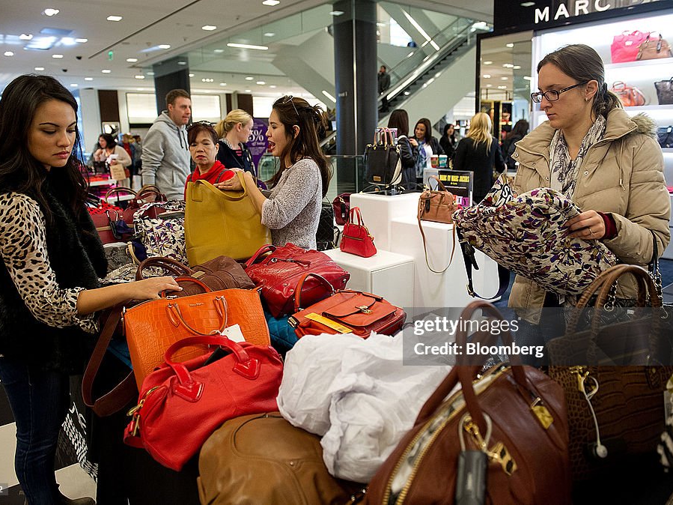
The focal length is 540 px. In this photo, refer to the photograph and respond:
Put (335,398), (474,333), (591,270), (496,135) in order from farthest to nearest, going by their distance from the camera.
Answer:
(496,135), (591,270), (335,398), (474,333)

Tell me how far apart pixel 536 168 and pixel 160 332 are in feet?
4.35

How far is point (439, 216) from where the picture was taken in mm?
3656

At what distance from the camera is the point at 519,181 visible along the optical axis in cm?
189

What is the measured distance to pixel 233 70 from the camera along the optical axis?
1309cm

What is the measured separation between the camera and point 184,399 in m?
1.24

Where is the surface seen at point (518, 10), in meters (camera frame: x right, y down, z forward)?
(2.13, -2.84, 6.37)

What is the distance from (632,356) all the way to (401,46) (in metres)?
10.1

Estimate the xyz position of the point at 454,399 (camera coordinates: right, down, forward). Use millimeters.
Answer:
(182, 228, 840)

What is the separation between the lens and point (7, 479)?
7.66ft

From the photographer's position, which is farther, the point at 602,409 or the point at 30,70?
the point at 30,70

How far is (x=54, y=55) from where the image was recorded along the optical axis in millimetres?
13923

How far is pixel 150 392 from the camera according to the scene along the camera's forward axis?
1.27 meters

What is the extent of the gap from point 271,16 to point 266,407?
10.1 metres

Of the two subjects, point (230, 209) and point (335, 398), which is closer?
point (335, 398)

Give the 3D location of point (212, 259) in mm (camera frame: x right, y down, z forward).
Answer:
(-498, 29, 2168)

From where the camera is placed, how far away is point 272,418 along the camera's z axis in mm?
1167

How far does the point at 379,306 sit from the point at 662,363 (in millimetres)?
912

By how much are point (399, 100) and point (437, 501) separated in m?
10.5

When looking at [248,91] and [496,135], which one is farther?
[248,91]

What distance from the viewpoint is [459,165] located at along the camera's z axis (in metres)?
6.40

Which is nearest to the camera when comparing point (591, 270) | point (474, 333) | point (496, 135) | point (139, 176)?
point (474, 333)

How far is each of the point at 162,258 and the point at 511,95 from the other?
6.47 metres
